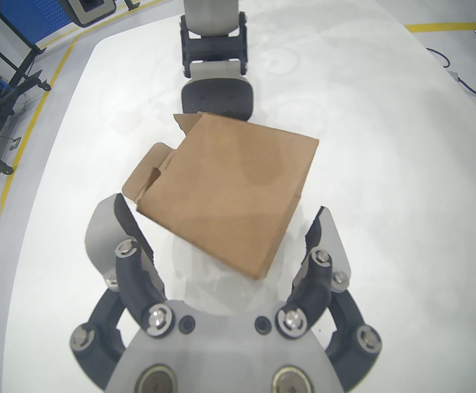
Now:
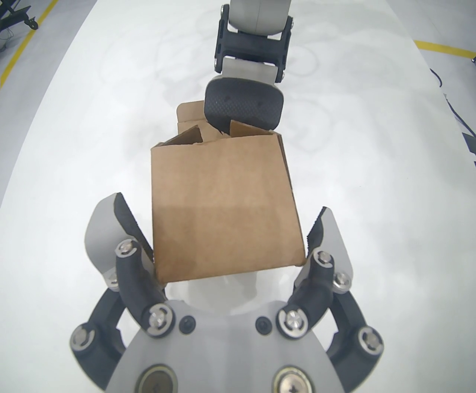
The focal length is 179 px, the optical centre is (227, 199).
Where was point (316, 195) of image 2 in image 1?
hidden
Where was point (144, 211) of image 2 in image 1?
hidden
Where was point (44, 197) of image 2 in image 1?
[50, 277]
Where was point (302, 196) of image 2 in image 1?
hidden
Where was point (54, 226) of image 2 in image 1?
[60, 307]
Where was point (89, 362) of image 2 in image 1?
on the gripper
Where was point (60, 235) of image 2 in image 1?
[66, 317]
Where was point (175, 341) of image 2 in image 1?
on the gripper
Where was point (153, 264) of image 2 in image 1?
on the gripper
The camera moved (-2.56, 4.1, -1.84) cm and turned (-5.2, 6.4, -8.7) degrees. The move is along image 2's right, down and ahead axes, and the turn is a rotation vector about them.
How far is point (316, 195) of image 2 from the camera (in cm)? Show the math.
Match in image 1: hidden, so can't triangulate
Estimated depth ≈ 18.6 cm
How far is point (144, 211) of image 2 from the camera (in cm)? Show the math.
Match in image 1: hidden, so can't triangulate
Estimated depth ≈ 18.2 cm
